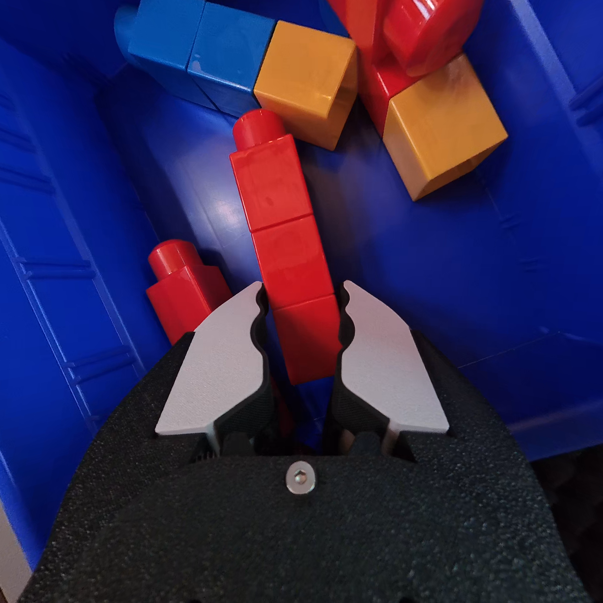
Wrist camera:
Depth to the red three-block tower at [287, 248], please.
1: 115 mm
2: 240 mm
1

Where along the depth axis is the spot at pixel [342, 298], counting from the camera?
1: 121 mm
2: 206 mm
1

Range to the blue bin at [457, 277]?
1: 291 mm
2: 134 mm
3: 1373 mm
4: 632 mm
2

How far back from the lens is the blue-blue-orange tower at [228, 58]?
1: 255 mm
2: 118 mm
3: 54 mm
2

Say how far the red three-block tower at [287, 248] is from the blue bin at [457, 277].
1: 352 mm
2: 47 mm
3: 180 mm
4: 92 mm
4

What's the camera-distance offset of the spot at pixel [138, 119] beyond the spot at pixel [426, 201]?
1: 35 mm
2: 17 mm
1

